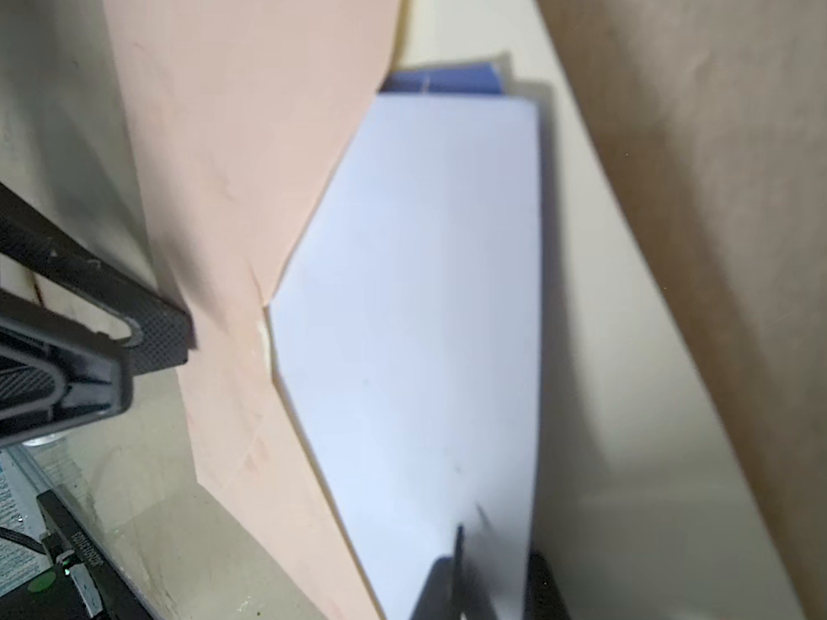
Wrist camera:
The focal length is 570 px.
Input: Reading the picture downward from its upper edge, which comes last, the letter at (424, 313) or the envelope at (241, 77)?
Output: the letter
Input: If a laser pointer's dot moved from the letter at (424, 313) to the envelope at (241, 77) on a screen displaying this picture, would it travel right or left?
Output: left
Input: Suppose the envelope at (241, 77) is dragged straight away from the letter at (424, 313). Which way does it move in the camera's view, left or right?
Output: left
